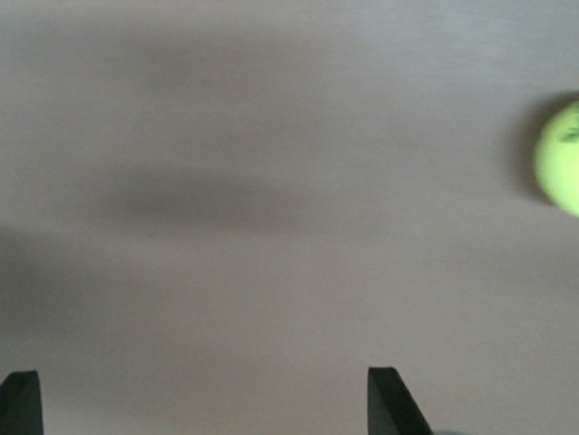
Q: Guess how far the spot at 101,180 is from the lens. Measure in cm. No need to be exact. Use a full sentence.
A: The distance from the camera to the spot at 101,180 is 36 centimeters.
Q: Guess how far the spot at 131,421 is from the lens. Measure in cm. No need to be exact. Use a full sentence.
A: The distance from the camera to the spot at 131,421 is 41 centimeters.
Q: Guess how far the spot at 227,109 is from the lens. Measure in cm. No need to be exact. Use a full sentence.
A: The distance from the camera to the spot at 227,109 is 34 centimeters.
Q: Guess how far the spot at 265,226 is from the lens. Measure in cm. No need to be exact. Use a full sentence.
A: The distance from the camera to the spot at 265,226 is 36 centimeters.
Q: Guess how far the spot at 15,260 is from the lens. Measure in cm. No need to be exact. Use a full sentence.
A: The distance from the camera to the spot at 15,260 is 38 centimeters.
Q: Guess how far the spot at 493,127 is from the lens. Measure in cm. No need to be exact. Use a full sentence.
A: The distance from the camera to the spot at 493,127 is 33 centimeters.
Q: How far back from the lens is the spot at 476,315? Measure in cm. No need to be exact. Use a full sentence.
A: The camera's distance to the spot at 476,315 comes out to 37 centimeters.
